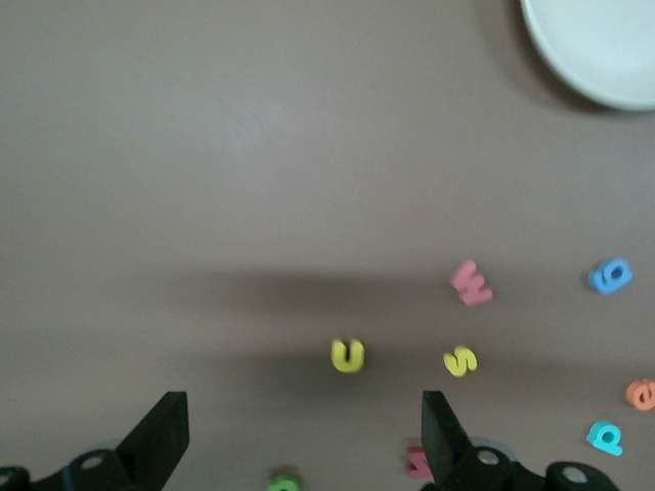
Pixel x=627, y=414 or pixel x=12, y=262: which one is farther away from the camera?
=> pixel x=627, y=414
What depth does the camera see pixel x=340, y=442 at? Measure in mm. Roughly is fine.
=> 328 millimetres
Is pixel x=487, y=374 less than 620 millimetres from the camera? Write 1 for yes and 0 for no.
=> 1
Can you tell how far pixel x=365, y=90 is from the camera? Measure in mm. Roughly is fine.
=> 296 millimetres
distance camera pixel x=336, y=436
Measure in mm. Roughly is fine.
=> 327 millimetres
In three-dimensional space, how far apart are pixel x=627, y=414 and pixel x=365, y=90? Measure in mm. Roughly is fine.
=> 368 millimetres
From where this photo was taken, how far away is pixel x=562, y=137? Measure in mm. Roughly is fine.
=> 318 millimetres
